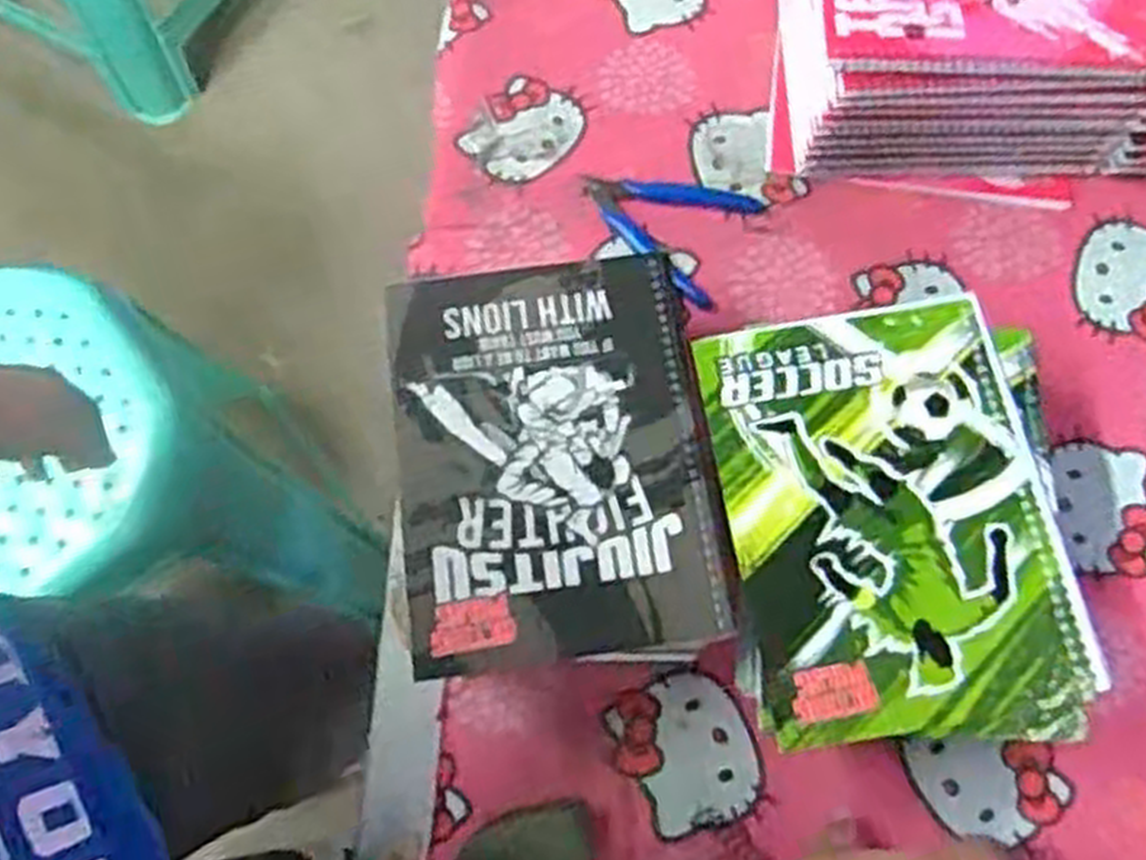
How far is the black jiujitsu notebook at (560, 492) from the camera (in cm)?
53.2
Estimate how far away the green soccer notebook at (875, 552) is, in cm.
52.2
